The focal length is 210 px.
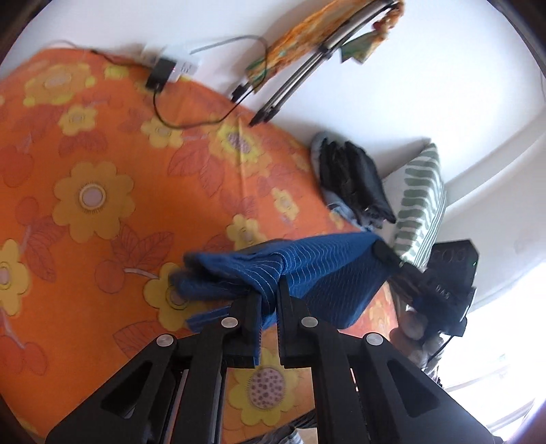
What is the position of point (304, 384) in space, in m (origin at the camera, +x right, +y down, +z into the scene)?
(0.048, 0.216, 0.227)

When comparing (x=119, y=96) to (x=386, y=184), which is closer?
(x=119, y=96)

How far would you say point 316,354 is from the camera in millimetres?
63

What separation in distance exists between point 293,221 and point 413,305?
250 mm

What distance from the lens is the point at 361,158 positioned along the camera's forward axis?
1.767 ft

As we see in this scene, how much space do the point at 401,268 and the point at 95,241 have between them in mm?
318

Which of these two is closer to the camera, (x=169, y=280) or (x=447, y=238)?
(x=169, y=280)

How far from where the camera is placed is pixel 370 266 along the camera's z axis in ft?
0.66

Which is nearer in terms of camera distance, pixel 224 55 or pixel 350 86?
pixel 224 55

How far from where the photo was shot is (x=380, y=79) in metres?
0.42

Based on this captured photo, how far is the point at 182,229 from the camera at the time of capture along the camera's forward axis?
0.739 feet

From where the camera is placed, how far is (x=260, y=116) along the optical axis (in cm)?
41.9

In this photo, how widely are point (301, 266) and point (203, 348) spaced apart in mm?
87

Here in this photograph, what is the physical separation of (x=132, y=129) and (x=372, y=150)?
0.74 meters

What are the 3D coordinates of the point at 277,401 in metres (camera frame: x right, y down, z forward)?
(0.010, 0.213, 0.190)

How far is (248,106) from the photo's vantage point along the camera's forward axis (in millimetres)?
482

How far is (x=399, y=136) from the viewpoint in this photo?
61.1cm
